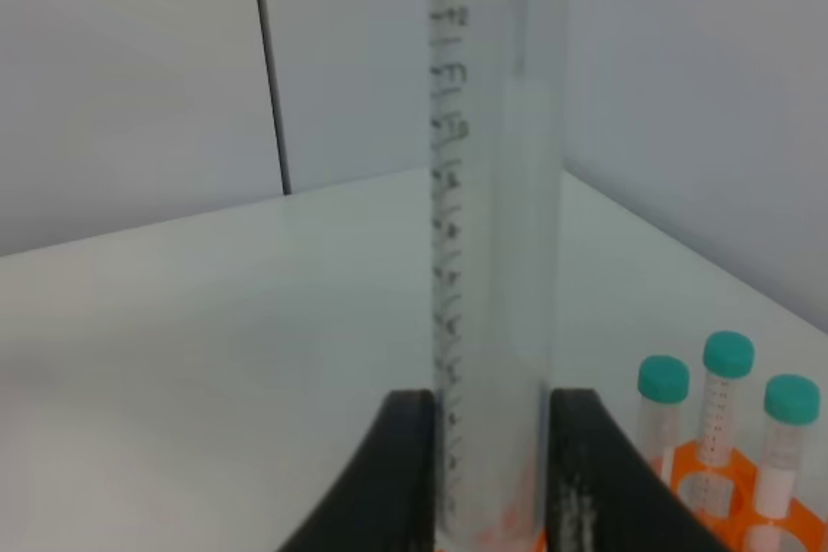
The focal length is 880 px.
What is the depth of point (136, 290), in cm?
65.3
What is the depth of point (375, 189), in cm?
81.4
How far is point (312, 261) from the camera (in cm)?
69.6
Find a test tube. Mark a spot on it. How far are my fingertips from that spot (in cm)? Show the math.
Where the fingertips would meet: at (482, 446), depth ≈ 12.0 cm
Test tube: at (665, 374), depth ≈ 36.8 cm
Forward = object depth - fingertip depth = 36.8 - 12.0 = 24.8 cm
Right of the fingertips ≈ 8.1 cm
Down from the fingertips ≈ 3.1 cm
Straight-line distance = √(forward² + right² + down²) = √(24.8² + 8.1² + 3.1²) = 26.3 cm
